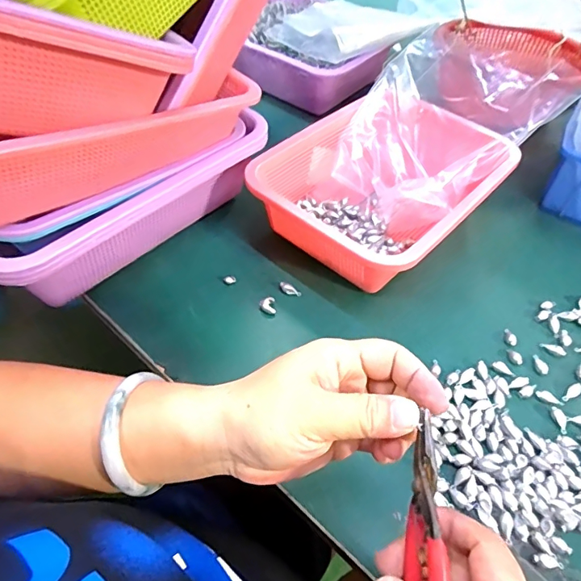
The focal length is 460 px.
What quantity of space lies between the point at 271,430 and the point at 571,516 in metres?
0.248

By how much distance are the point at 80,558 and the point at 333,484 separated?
0.623 feet

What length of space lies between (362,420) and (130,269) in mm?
315

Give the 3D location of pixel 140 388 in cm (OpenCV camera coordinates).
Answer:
(-8.5, 5.5, 25.8)

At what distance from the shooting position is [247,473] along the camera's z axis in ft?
0.786

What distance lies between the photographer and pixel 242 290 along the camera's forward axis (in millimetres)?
441

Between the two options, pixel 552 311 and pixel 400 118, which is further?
pixel 400 118

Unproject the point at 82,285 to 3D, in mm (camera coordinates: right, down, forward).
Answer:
(-188, -5, 411)

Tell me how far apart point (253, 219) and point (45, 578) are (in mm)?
405

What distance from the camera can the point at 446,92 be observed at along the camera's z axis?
1.784 feet

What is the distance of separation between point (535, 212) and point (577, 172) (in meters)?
0.066

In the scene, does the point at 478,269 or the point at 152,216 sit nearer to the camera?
the point at 152,216

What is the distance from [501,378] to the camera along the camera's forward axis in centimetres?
38.9

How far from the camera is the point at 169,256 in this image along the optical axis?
18.50 inches

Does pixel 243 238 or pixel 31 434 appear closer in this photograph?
pixel 31 434

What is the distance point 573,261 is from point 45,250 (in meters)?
0.513

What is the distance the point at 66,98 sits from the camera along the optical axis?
1.024ft

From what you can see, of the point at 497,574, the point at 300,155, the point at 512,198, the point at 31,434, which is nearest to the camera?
the point at 497,574

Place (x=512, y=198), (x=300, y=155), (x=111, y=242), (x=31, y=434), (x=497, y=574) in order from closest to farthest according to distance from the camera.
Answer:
(x=497, y=574) < (x=31, y=434) < (x=111, y=242) < (x=300, y=155) < (x=512, y=198)

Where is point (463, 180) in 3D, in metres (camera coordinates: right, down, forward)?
(0.179, -0.114, 0.470)

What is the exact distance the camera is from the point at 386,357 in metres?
0.243

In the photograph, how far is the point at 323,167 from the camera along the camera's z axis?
20.53 inches

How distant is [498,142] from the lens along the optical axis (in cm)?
46.6
